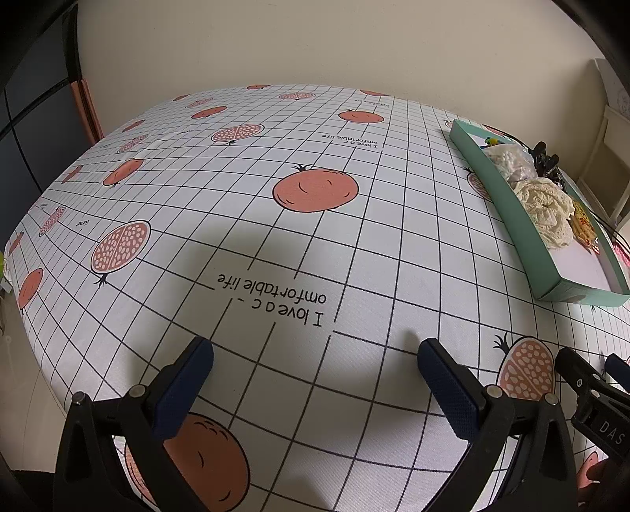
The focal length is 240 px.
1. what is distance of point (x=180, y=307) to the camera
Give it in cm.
~13 centimeters.
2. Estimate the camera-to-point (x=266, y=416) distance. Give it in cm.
~10 centimeters.
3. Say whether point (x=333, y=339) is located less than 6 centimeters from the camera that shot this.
No.
